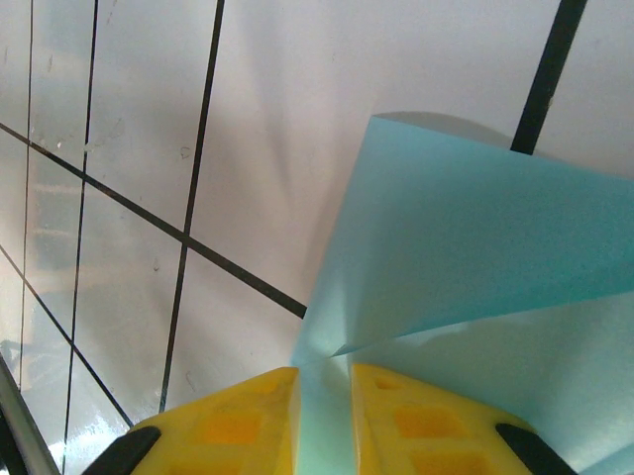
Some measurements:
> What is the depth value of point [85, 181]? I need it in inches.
approx. 7.9 inches
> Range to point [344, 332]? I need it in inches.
approx. 3.8 inches
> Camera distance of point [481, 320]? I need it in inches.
approx. 3.0 inches
